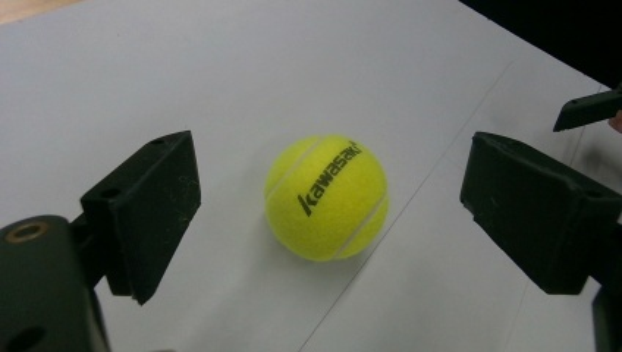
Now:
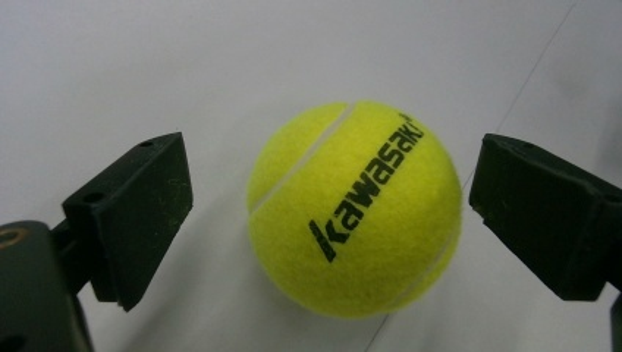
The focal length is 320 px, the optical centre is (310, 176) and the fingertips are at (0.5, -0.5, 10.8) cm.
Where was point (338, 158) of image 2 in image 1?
[312, 163]
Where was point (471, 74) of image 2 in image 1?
[424, 116]
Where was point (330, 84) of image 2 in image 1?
[318, 125]
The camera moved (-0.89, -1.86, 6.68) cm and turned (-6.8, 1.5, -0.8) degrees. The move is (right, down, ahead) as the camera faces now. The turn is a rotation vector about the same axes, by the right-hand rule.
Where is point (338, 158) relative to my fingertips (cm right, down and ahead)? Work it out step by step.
Same point in image 1: (312, 163)
Lens distortion: small
Without the rotation = (312, 163) rotated by (6.8, -1.5, 0.8) degrees = (304, 125)
Disparity in x = 304 - 338 = -34 px
Pixels from centre = 304 - 310 = -6 px
Depth = (focal length × move right - pixels from centre × move ahead) / disparity = (320 × (-0.89) - (-6) × 6.68) / (-34) = (-284.8 - (-40.08)) / (-34) = -244.72 / (-34) = 7.2 cm
Right of the camera = (x - centre x) × depth / focal length = (338 - 310) × 7.2 / 320 = 0.6 cm
Down from the camera = (y - centre y) × depth / focal length = (158 - 176) × 7.2 / 320 = -0.4 cm
Offset = (right, down, depth) - fingertips = (0.6, -0.4, 7.2) - (0.5, -0.5, 10.8) = (0.1, 0.1, -3.6) cm
Is that point where the fingertips would close? maybe
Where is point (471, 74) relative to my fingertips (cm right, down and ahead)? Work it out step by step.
Same point in image 1: (424, 116)
Lens distortion: small
Without the rotation = (424, 116) rotated by (6.8, -1.5, 0.8) degrees = (419, 78)
Disparity in x = 419 - 471 = -52 px
Pixels from centre = 419 - 310 = 109 px
Depth = (focal length × move right - pixels from centre × move ahead) / disparity = (320 × (-0.89) - 109 × 6.68) / (-52) = (-284.8 - 728.12) / (-52) = -1012.92 / (-52) = 19.5 cm
Right of the camera = (x - centre x) × depth / focal length = (471 - 310) × 19.5 / 320 = 9.8 cm
Down from the camera = (y - centre y) × depth / focal length = (74 - 176) × 19.5 / 320 = -6.2 cm
Offset = (right, down, depth) - fingertips = (9.8, -6.2, 19.5) - (0.5, -0.5, 10.8) = (9.3, -5.7, 8.7) cm
Is that point where the fingertips would close? no
